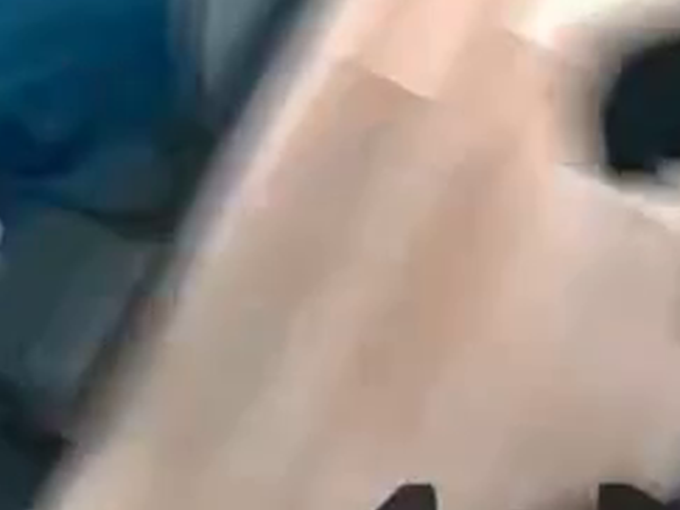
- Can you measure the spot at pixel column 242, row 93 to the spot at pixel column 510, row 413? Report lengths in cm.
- 12.2 cm
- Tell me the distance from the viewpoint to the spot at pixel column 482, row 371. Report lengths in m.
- 0.253 m
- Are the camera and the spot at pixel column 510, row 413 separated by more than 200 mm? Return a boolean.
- True
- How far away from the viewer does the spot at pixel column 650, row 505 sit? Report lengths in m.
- 0.092 m
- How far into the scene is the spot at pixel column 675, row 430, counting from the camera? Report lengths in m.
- 0.253 m
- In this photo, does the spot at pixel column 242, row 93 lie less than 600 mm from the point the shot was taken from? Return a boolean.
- True
